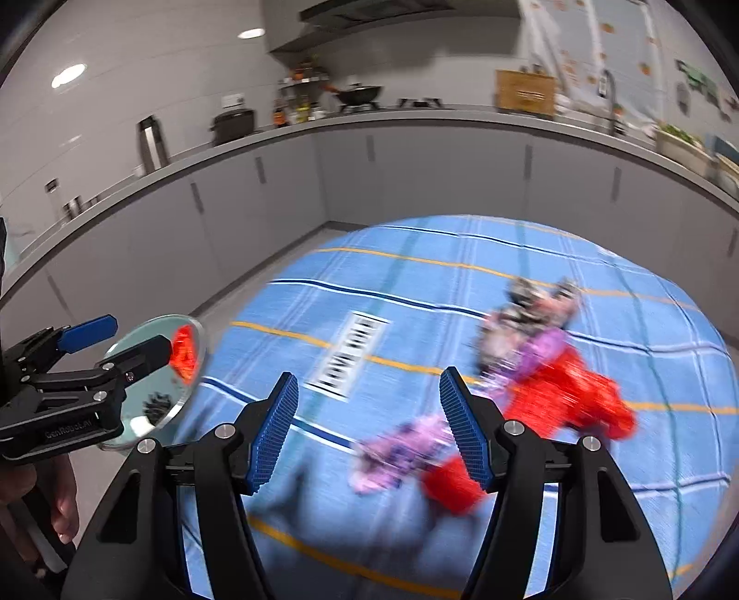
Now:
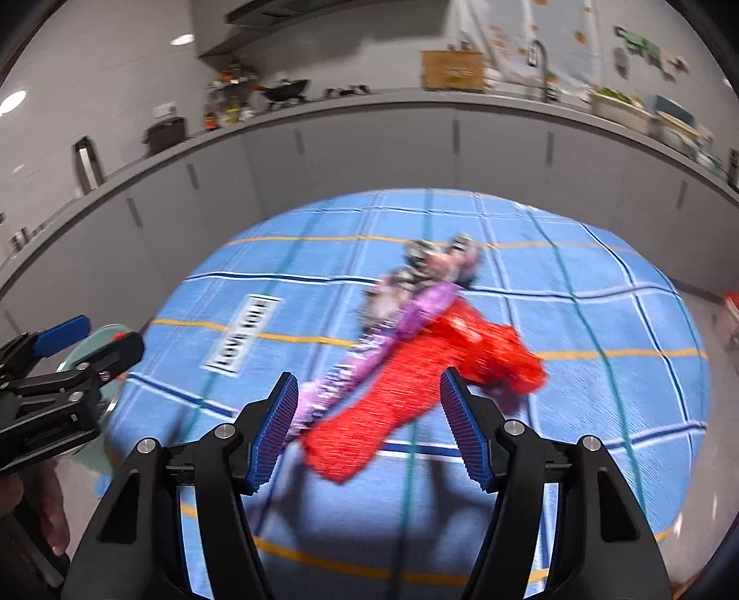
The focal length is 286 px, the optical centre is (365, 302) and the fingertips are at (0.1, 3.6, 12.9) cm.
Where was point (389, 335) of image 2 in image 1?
[511, 377]
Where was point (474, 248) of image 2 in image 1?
[576, 295]
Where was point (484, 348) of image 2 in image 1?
[594, 398]
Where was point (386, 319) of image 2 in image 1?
[504, 359]
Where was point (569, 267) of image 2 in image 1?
[646, 319]
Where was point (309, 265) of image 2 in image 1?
[414, 288]
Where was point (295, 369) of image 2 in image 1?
[410, 399]
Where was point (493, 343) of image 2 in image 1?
[600, 393]
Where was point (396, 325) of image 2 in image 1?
[517, 367]
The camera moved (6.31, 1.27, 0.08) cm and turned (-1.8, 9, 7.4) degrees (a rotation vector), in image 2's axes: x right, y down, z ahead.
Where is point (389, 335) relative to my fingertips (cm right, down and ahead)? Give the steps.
Match in image 1: (511, 377)
Lens distortion: too large to triangulate
Depth by eye ~ 19.7 cm
Right of the camera = (x - centre x) * depth / focal length = (389 - 365) * 19.7 / 286 = 1.7 cm
Down from the camera = (y - centre y) * depth / focal length = (335 - 302) * 19.7 / 286 = 2.3 cm
Offset = (right, down, depth) - fingertips = (1.7, 2.3, 19.7) - (0.1, 3.6, 12.9) = (1.6, -1.3, 6.8) cm
Between the fingers? no
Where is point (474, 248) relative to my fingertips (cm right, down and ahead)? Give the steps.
Match in image 1: (576, 295)
Lens distortion: too large to triangulate
Depth by eye ~ 24.1 cm
Right of the camera ~ 9.8 cm
Down from the camera ~ -4.9 cm
Offset = (right, down, depth) - fingertips = (9.8, -4.9, 24.1) - (0.1, 3.6, 12.9) = (9.7, -8.5, 11.2) cm
Between the fingers? no
